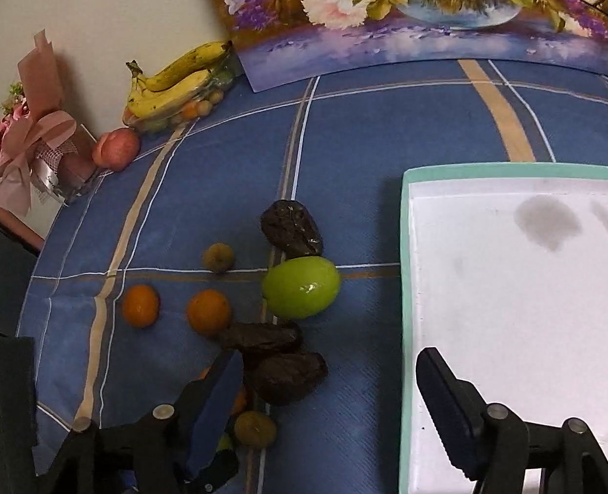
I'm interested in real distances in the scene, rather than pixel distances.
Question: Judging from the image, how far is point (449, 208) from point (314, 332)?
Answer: 13.4 centimeters

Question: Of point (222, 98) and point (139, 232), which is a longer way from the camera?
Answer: point (222, 98)

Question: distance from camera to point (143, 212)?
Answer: 35.0 centimeters

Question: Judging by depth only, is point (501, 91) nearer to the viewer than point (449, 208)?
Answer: no

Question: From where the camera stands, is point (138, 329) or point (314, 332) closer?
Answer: point (314, 332)

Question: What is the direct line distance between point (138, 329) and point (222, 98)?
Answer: 37.3 centimeters

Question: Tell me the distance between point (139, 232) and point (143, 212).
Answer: 3.3 centimeters

